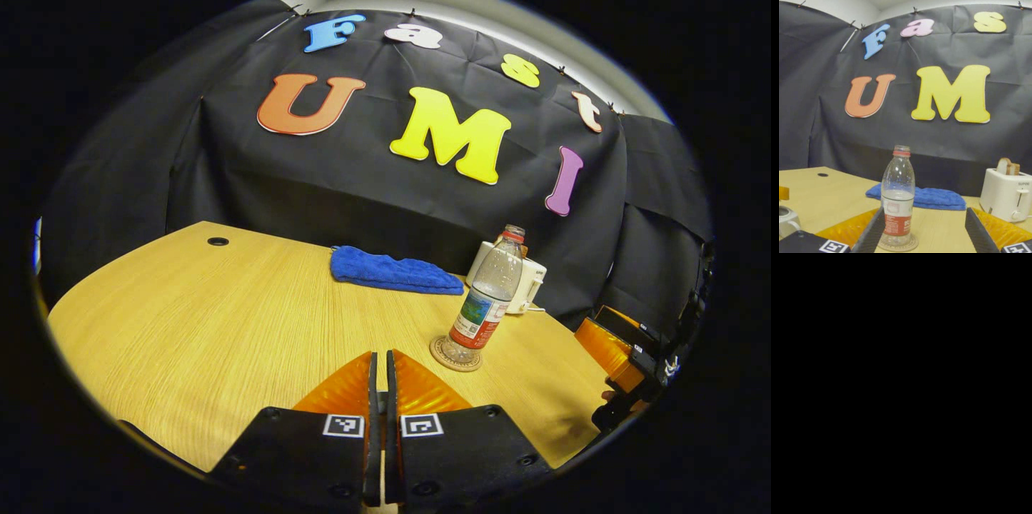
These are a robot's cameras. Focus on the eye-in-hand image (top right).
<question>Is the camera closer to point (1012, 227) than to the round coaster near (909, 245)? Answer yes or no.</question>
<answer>yes</answer>
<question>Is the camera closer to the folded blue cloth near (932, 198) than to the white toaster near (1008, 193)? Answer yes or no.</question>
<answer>no</answer>
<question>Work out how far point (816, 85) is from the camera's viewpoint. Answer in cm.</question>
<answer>roughly 123.1 cm</answer>
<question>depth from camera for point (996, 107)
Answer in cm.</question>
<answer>roughly 59.6 cm</answer>
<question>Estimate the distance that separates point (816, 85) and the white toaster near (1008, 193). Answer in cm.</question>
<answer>roughly 151.7 cm</answer>
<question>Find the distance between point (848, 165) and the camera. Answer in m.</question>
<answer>roughly 0.947 m</answer>
